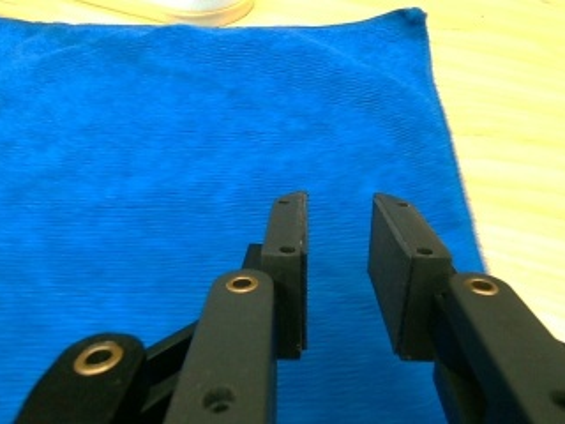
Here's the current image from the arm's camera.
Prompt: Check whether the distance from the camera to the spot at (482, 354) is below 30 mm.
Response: No

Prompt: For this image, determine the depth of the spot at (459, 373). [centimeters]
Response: About 6.4 cm

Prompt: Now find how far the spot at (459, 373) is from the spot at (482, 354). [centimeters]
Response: About 1.2 cm

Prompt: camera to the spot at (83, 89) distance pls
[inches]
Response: About 8.4 in

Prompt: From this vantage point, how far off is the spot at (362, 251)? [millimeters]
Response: About 149 mm

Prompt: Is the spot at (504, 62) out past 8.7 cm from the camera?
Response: Yes

